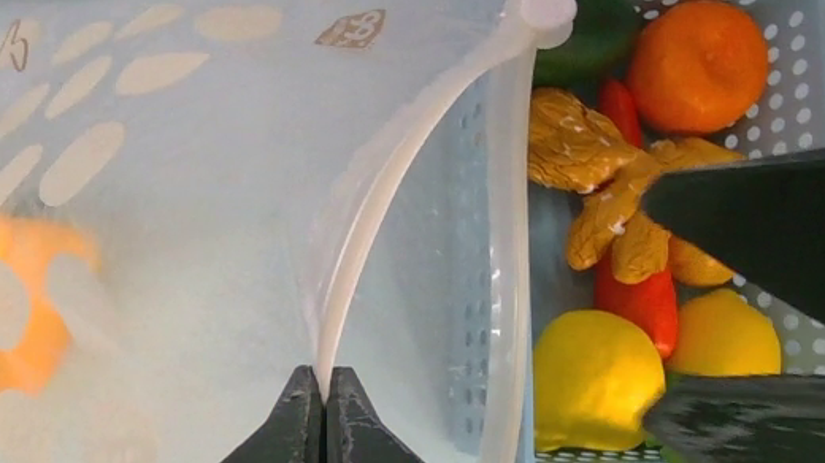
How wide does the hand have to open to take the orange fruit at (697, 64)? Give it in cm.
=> 8cm
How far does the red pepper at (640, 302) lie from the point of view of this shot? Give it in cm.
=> 36cm
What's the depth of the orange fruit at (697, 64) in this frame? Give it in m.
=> 0.38m
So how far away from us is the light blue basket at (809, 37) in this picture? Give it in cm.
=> 39cm
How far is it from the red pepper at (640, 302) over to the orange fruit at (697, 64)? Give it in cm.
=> 14cm
